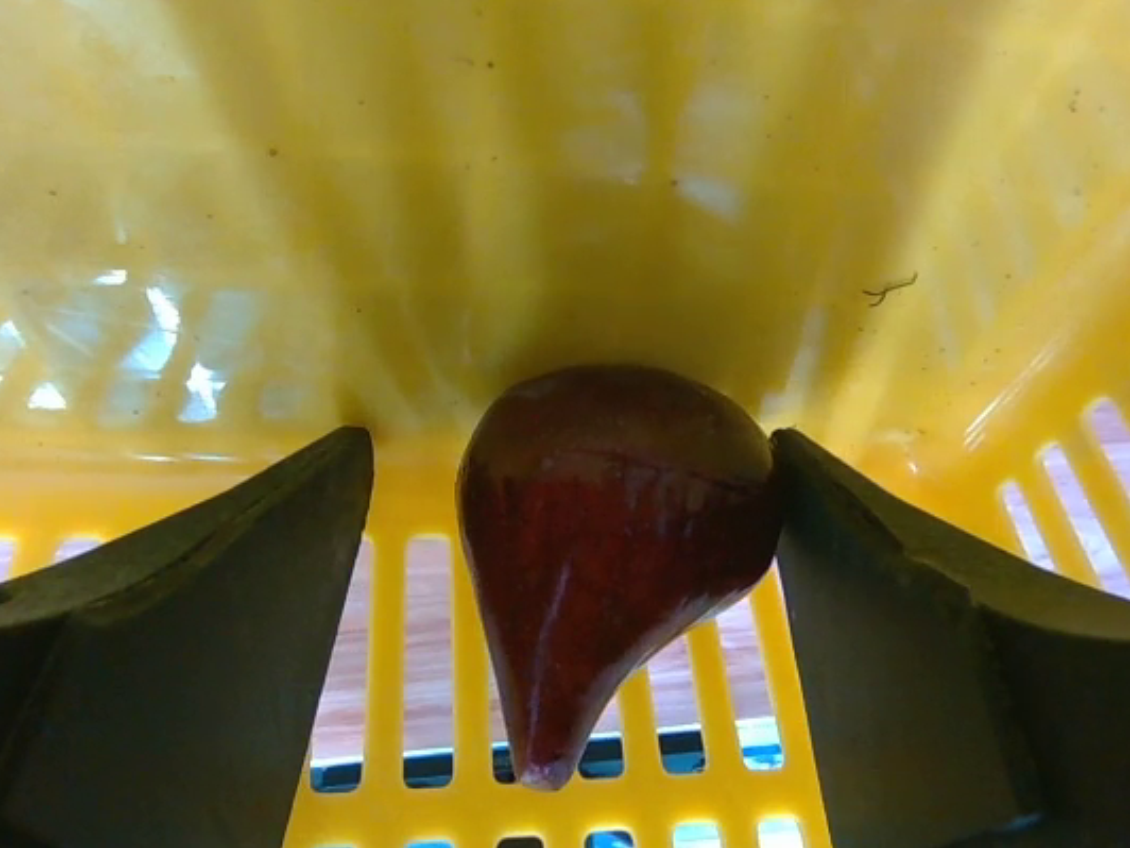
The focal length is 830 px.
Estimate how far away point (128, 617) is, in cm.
7.4
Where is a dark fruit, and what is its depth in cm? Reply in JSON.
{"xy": [608, 540], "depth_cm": 11.4}
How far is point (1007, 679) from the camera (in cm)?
6.3
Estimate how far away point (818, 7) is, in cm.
8.9
